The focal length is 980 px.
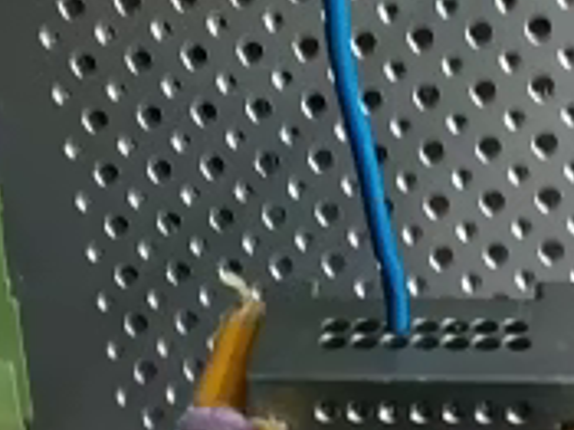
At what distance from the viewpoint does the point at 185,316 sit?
39.3 cm

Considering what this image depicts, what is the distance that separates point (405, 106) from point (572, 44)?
0.062m

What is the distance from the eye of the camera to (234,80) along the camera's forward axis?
358 millimetres

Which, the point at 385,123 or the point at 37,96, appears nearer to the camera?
the point at 385,123

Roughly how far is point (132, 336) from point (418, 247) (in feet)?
0.388

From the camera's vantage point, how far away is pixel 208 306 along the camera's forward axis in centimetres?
38.6

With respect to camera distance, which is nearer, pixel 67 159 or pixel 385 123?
pixel 385 123

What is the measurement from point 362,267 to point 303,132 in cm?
5.5

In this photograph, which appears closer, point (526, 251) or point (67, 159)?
point (526, 251)

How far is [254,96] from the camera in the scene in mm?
354

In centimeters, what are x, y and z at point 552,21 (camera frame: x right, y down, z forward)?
(8.9, -6.5, 32.4)

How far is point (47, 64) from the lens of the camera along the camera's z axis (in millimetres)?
366

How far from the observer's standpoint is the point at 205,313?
38.7 cm

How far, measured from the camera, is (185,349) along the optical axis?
0.394 meters

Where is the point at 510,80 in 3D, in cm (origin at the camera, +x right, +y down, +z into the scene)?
(7.7, -4.7, 33.4)

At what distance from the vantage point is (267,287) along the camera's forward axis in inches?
14.91

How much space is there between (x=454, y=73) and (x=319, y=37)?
48 mm
